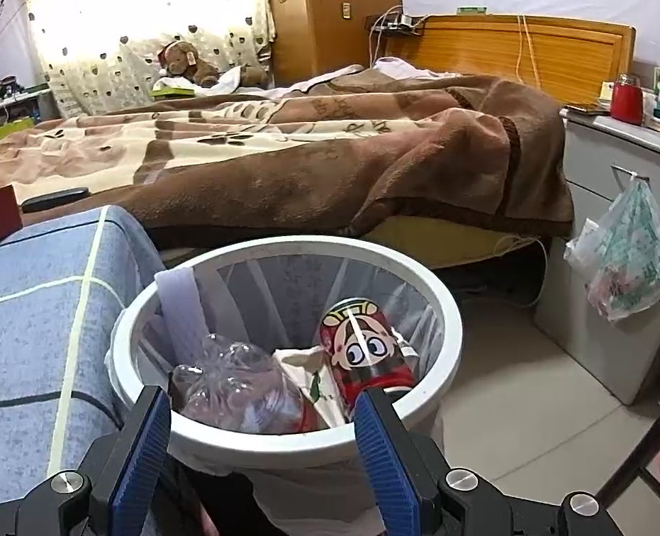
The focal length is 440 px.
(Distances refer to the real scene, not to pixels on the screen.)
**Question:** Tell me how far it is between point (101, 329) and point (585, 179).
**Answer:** Close to 95.4cm.

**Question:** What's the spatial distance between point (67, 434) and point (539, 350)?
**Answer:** My estimate is 106.9cm.

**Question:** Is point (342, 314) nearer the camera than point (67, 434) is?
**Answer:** no

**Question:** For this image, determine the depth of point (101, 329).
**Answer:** That's 30.1cm.

